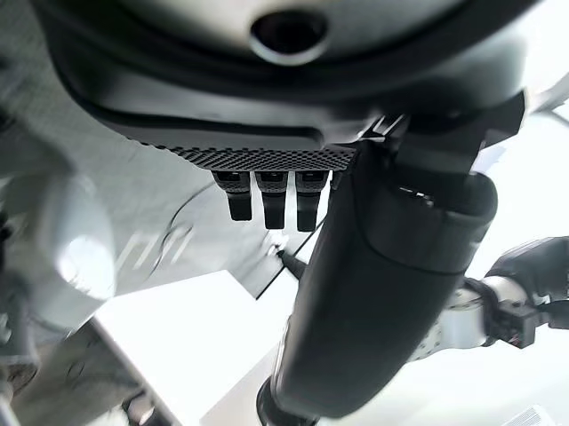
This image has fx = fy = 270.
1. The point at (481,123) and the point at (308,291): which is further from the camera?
The point at (308,291) is further away.
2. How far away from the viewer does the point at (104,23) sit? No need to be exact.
Around 4 centimetres.
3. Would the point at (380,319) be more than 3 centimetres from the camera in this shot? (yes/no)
Yes
